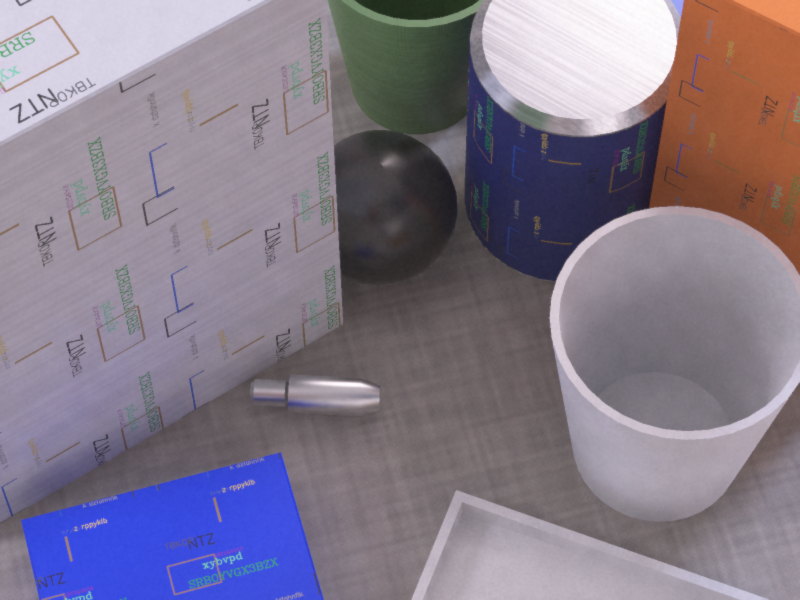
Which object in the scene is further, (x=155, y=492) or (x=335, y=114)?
(x=335, y=114)

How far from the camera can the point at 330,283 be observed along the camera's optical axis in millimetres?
876

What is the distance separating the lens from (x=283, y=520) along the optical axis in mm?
843

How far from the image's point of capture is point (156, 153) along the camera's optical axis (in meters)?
0.739

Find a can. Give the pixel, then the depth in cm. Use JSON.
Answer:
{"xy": [563, 121], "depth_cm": 82.2}

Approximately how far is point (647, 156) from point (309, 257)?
122 mm

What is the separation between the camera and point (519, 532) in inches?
34.08

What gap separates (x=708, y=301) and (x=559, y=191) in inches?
2.52

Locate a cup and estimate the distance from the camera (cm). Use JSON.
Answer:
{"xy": [673, 355], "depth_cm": 88.5}

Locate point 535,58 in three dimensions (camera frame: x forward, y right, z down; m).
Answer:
(0.833, 0.046, -0.082)

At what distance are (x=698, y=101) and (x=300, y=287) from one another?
0.156 metres

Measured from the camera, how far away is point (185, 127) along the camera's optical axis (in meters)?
0.738

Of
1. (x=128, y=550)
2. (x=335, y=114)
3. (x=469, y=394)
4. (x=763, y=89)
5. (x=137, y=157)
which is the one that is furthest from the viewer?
(x=335, y=114)

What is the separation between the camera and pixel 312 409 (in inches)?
34.77

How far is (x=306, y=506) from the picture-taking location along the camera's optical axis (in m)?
0.875

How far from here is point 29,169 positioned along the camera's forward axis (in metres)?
0.706

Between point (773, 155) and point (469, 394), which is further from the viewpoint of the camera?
point (469, 394)

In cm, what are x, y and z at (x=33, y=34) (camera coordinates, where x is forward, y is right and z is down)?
(70.5, -10.5, -7.6)

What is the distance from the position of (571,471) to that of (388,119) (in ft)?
0.517
